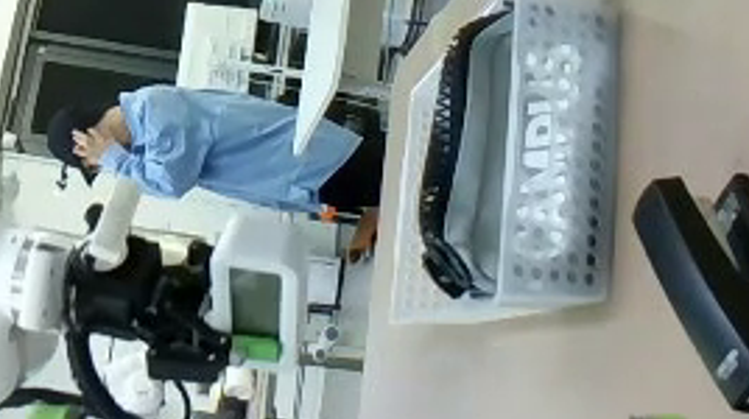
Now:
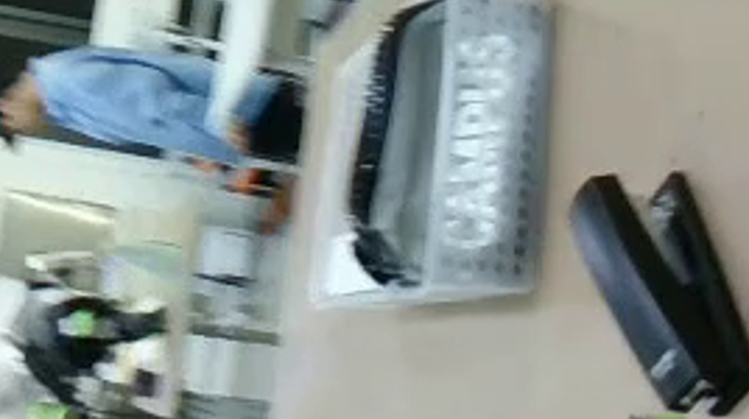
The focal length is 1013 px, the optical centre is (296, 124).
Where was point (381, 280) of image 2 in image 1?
[454, 293]
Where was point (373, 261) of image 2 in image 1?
[445, 273]
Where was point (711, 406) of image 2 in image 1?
out of view
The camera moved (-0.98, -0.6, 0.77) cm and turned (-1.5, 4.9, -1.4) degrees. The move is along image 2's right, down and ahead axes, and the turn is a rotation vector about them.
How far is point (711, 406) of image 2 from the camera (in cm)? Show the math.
In image 1: out of view, so can't triangulate
Depth by eye ≈ 38.8 cm
